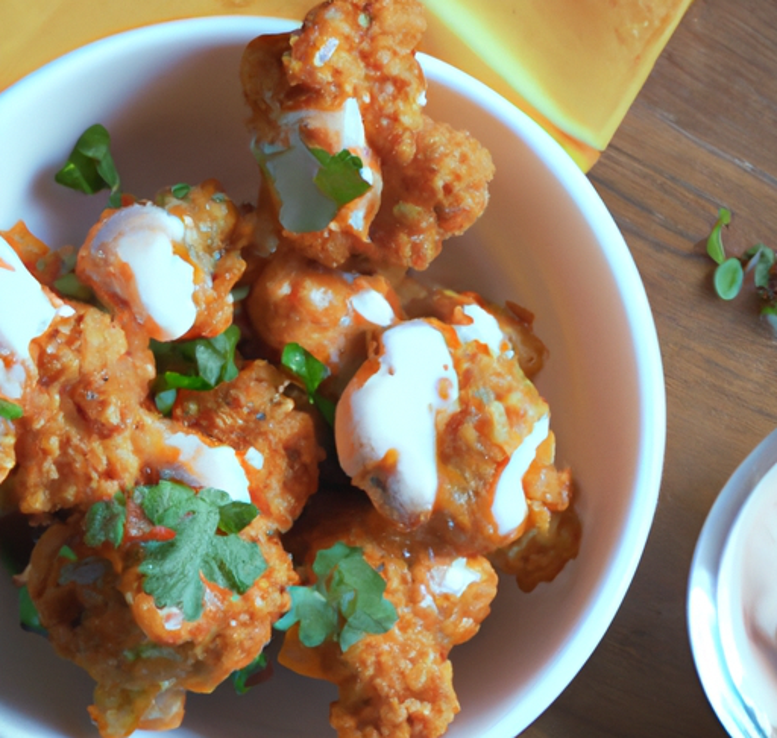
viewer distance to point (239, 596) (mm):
251
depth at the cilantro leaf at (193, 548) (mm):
248
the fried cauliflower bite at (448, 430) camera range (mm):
265
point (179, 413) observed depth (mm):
270
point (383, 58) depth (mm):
261
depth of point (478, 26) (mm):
314
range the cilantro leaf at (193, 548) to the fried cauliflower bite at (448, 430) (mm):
58
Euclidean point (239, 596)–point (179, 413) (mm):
43
